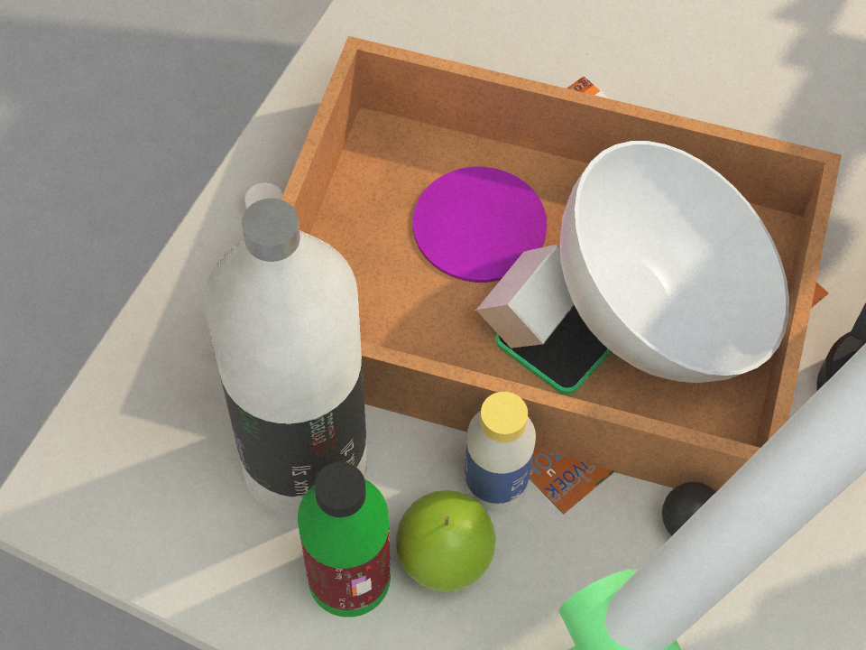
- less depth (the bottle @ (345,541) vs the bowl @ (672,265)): the bottle
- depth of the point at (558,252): 43 in
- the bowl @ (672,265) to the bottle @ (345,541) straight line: 14 in
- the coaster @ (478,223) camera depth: 46 in
